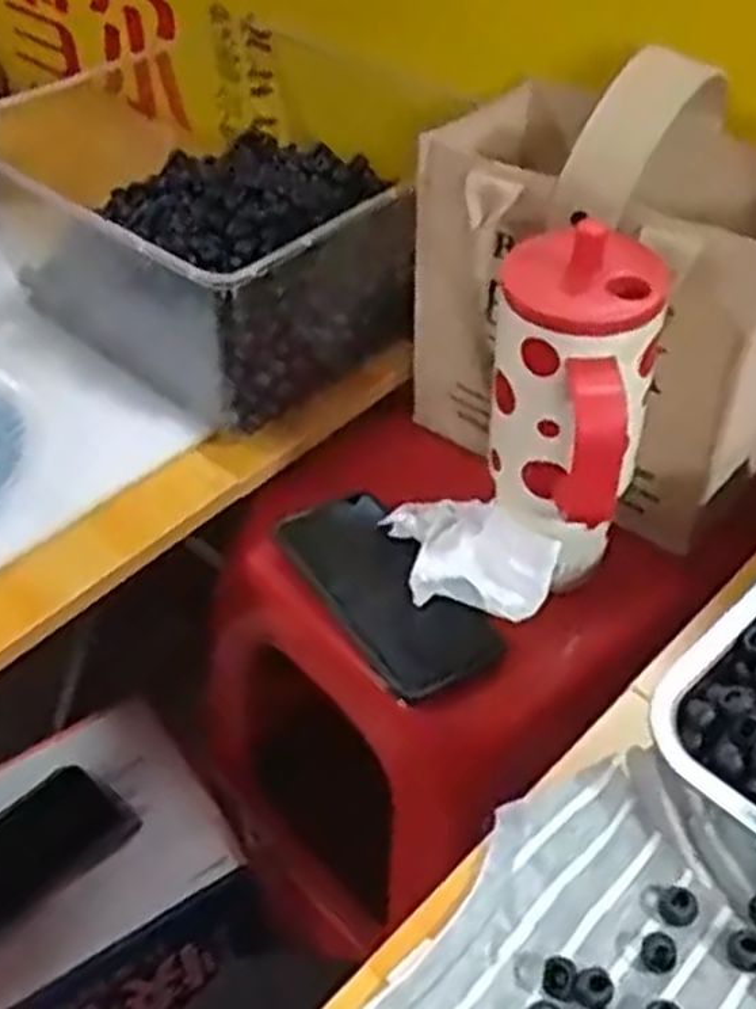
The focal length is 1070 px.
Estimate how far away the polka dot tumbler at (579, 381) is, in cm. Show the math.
Edge pixels: (625, 236), (553, 590)
Real span ≈ 19.7 cm
Apparent span = sqrt((625 - 553)^2 + (590 - 236)^2) = 361 px
Depth = focal length * real span / apparent span = 1070 * 19.7 / 361 = 58.4 cm
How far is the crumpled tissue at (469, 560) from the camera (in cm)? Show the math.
Edge pixels: (379, 523), (559, 553)
Real span ≈ 11.3 cm
Apparent span = sqrt((559 - 379)^2 + (553 - 523)^2) = 182 px
Depth = focal length * real span / apparent span = 1070 * 11.3 / 182 = 66.4 cm
